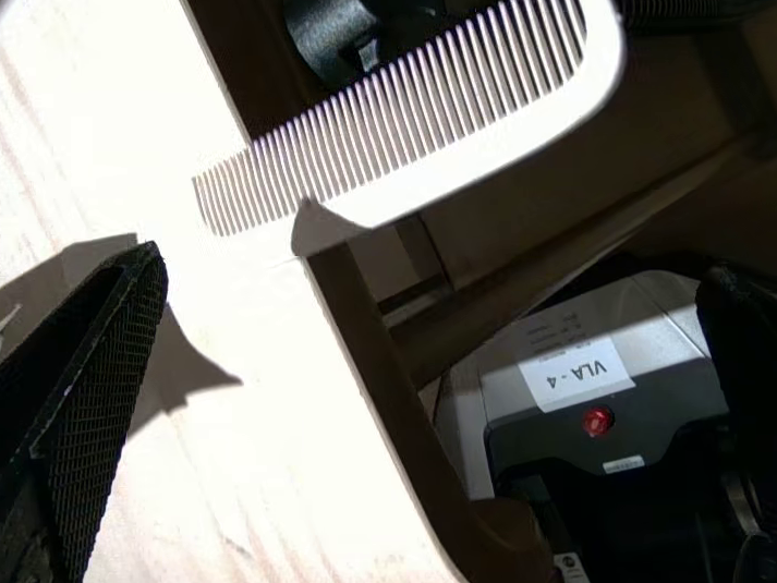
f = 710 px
Prompt: Guess how far the white comb at x=456, y=110 is from the lens.
(1) 12.7cm
(2) 20.5cm
(3) 7.8cm
Response: 1

Prompt: 4cm of clearance, enough for the white comb at x=456, y=110?
(1) Yes
(2) No
Response: 1

